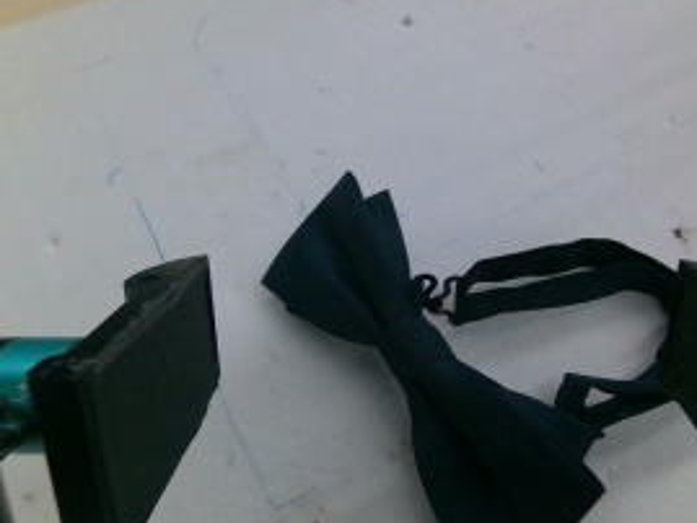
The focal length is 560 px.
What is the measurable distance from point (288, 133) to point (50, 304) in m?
0.110

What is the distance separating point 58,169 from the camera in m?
0.233

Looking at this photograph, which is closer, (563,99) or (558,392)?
(558,392)

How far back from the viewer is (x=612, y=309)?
0.188 metres

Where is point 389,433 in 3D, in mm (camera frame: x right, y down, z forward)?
(13, 53, 173)

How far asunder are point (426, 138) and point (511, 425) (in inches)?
5.13

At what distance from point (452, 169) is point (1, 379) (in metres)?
0.177

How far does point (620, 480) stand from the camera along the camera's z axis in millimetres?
162

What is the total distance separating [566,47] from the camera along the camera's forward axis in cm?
25.2

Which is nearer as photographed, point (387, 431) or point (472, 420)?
point (472, 420)

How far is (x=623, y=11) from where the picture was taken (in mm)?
263

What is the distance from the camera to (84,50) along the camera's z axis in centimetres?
26.8

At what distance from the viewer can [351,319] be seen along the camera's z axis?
17.2cm

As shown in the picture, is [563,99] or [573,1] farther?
[573,1]

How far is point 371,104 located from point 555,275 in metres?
0.109

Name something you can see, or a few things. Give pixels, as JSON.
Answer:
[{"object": "dark navy bow tie", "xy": [405, 337]}]

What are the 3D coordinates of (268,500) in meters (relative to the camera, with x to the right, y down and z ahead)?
(-0.023, 0.070, 0.166)

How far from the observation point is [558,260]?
0.182 m
